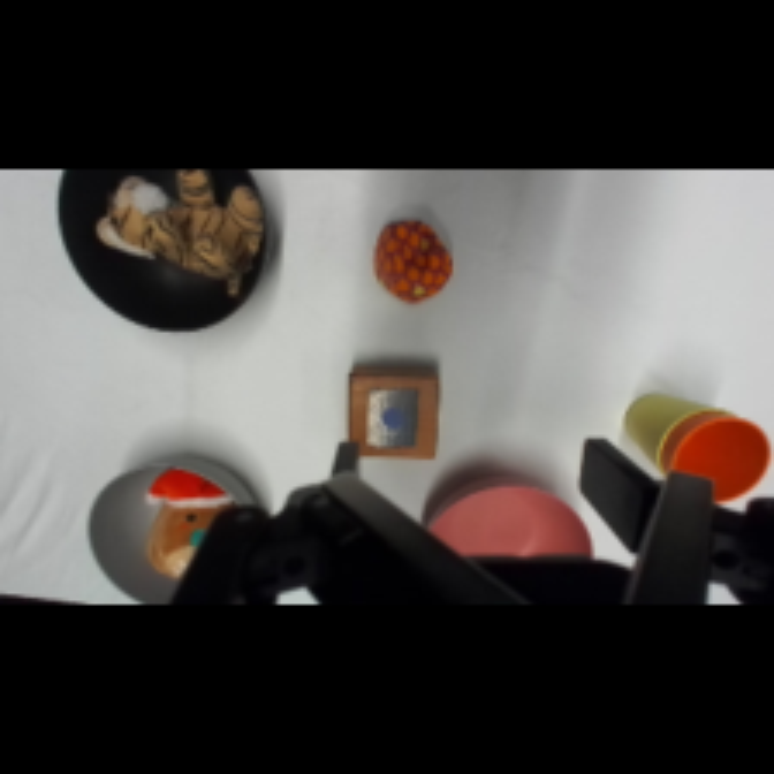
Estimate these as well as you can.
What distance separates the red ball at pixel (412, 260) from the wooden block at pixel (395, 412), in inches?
About 5.7 inches.
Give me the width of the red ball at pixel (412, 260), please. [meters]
About 0.068 meters.
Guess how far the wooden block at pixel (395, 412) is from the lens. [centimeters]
About 41.3 centimeters.
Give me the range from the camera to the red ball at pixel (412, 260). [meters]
About 0.367 meters.
